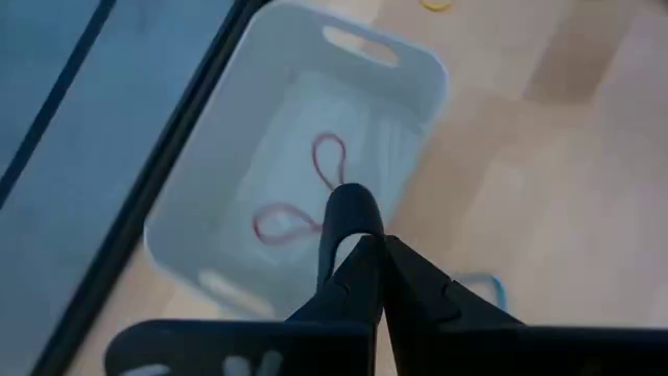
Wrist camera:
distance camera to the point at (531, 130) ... 26 centimetres.
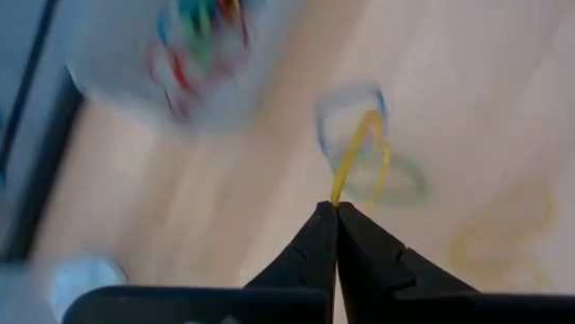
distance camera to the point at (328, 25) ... 29 centimetres.
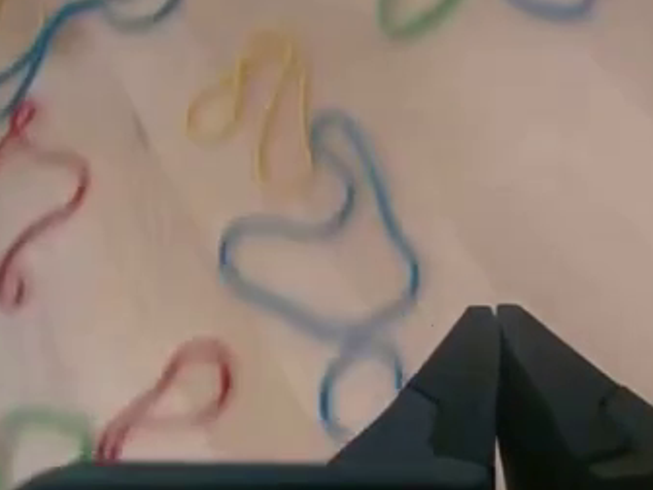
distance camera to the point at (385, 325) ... 26 centimetres.
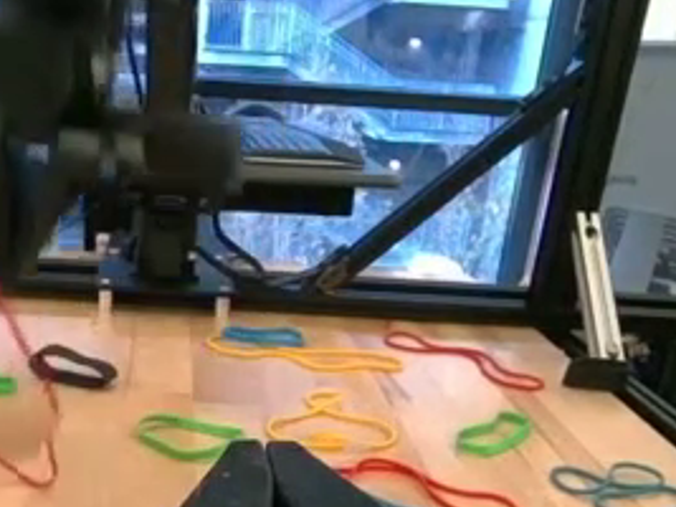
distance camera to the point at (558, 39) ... 313 centimetres.
